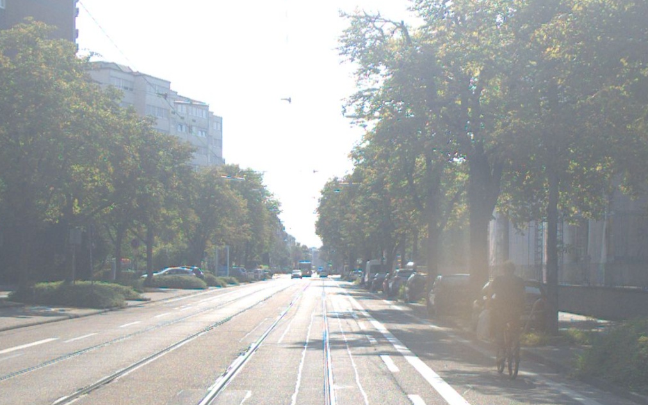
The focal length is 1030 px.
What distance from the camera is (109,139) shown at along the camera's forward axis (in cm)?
4185

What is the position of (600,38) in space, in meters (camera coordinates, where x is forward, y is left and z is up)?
(16.43, -4.40, 2.48)

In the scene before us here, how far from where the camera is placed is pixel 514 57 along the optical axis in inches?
920

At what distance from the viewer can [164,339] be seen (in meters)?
22.4

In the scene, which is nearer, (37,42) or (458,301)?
(458,301)

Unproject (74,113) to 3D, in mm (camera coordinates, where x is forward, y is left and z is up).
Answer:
(40652, 9632, 3273)

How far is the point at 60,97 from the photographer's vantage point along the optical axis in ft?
130

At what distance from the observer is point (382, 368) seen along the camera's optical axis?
15.9 metres

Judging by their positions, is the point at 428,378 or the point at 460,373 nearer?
the point at 428,378

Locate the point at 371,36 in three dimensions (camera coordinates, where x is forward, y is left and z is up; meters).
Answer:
(31.62, -1.43, 4.78)

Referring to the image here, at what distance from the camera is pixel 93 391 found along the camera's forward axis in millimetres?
12808

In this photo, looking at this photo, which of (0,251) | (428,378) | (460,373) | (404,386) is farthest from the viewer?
(0,251)

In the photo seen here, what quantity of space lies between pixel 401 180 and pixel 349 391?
122 feet

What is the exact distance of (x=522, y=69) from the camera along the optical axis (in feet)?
71.0

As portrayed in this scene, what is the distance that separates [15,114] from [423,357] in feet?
92.7

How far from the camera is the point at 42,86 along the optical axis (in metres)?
40.6

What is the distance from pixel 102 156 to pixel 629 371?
3031cm

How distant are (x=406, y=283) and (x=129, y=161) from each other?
67.6 feet

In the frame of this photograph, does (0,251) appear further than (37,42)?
Yes

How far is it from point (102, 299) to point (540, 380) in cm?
2871

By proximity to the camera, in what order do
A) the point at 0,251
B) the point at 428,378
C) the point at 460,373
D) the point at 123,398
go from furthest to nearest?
the point at 0,251 → the point at 460,373 → the point at 428,378 → the point at 123,398

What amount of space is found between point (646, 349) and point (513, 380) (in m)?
1.95

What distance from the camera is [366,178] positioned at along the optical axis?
67.0 metres
